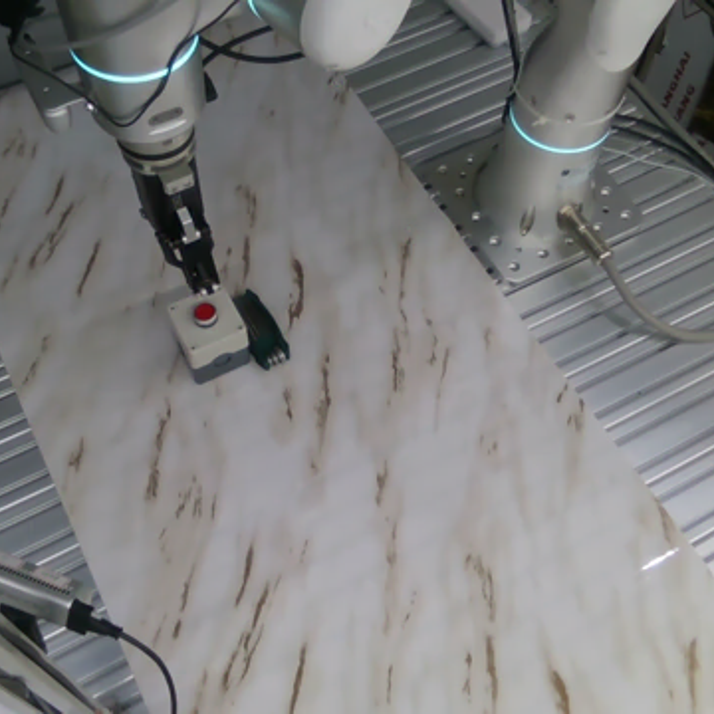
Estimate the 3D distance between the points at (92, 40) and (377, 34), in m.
0.207
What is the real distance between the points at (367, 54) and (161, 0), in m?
0.152
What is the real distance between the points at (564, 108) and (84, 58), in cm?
57.0
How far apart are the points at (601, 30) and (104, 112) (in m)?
0.507
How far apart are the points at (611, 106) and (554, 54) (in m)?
0.105
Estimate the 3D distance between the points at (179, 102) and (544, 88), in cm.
47.6
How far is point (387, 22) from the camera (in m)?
0.660
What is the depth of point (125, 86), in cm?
70.3
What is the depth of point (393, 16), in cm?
66.0
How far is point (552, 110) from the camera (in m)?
1.042
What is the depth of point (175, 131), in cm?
75.7
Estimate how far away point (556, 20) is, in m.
0.968
